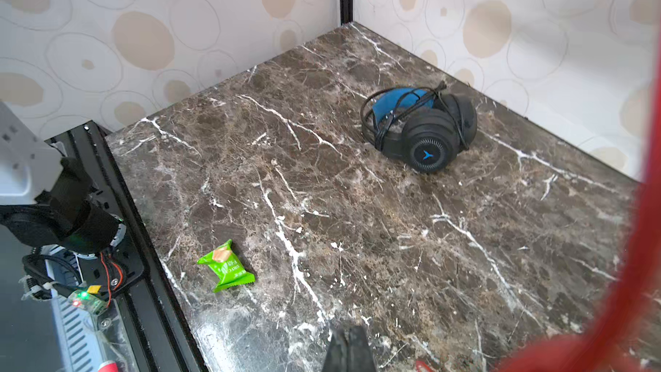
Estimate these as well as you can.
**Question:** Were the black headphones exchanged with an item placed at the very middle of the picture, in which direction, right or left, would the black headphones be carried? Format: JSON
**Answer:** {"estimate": "left"}

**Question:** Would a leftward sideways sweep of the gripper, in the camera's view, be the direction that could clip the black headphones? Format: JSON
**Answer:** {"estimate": "no"}

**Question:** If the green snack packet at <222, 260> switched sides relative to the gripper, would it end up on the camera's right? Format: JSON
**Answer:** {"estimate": "yes"}

